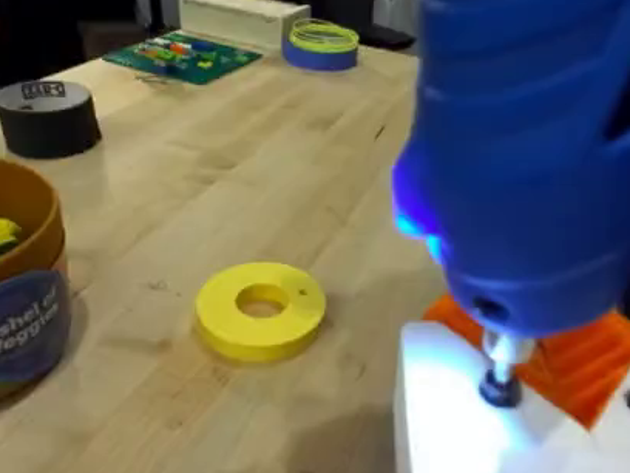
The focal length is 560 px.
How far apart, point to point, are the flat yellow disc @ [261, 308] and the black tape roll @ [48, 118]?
30.7cm.
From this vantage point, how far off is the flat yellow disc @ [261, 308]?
41.0cm.
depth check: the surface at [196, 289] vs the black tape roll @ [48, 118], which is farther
The black tape roll @ [48, 118].
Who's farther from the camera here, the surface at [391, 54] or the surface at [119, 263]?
The surface at [391, 54].
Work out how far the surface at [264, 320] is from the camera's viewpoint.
38.0cm.
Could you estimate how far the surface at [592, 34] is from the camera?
9.7cm.
